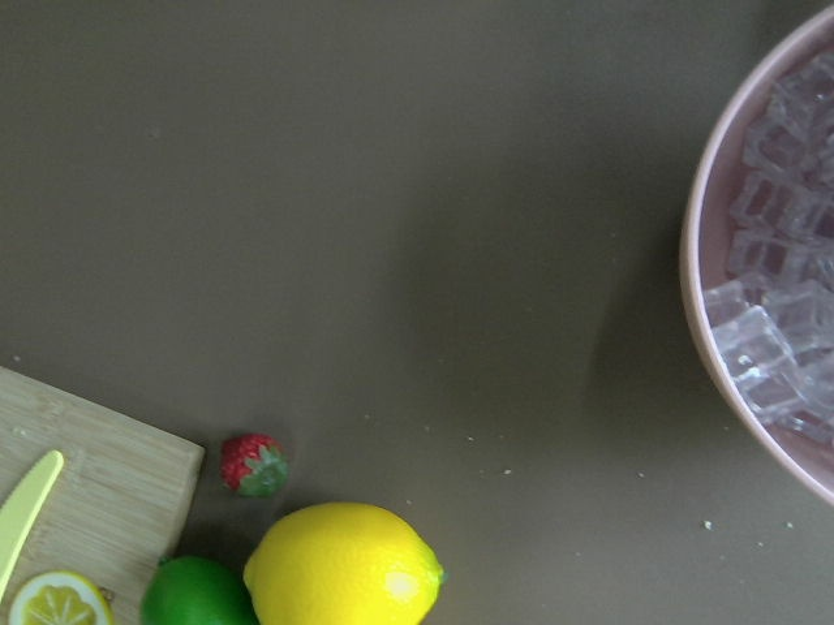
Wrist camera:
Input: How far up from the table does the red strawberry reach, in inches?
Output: 1.2
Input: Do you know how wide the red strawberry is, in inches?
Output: 1.3
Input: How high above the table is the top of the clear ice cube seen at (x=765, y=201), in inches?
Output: 1.3
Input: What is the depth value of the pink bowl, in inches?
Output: 10.7
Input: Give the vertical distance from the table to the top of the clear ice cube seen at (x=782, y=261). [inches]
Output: 1.9
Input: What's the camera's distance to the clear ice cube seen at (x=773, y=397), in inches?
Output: 9.4
